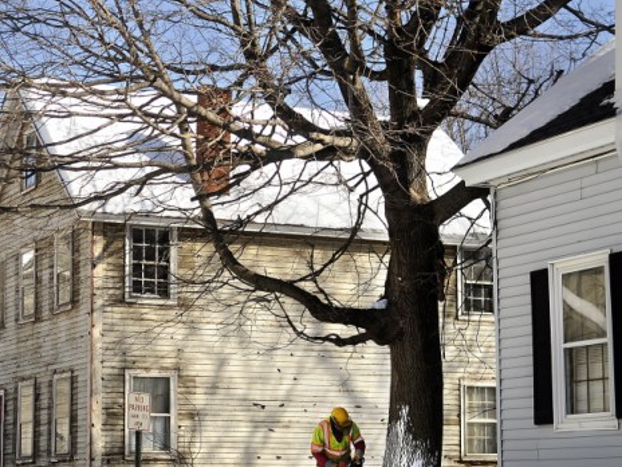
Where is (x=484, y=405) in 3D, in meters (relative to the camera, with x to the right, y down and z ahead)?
(3.59, 3.57, 29.59)

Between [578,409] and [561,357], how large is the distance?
1.96 ft

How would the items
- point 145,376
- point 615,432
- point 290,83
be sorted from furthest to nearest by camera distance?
point 145,376
point 290,83
point 615,432

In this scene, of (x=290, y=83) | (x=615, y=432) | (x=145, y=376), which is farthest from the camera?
(x=145, y=376)

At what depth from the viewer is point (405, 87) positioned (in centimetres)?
1940

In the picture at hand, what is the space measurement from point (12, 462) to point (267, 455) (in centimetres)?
639

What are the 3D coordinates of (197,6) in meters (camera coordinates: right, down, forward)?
(-1.34, -2.68, 16.84)

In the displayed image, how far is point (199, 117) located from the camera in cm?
1740

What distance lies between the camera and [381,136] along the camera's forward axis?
1800 centimetres

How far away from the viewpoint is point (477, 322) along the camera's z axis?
97.9ft

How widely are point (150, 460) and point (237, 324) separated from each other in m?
3.16

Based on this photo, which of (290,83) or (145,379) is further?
(145,379)

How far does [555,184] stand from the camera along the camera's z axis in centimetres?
1600

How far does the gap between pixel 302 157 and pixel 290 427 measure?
427 inches

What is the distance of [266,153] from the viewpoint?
18.1 metres

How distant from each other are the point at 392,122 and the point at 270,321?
10433mm

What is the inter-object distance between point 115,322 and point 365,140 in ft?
33.9

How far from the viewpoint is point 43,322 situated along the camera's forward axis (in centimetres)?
2958

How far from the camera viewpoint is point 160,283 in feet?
91.7

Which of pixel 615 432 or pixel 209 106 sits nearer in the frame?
pixel 615 432

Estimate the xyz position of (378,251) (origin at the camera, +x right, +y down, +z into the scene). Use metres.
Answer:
(1.39, 0.37, 29.30)

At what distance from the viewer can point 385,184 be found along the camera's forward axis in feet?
63.9

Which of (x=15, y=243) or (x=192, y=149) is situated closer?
(x=192, y=149)
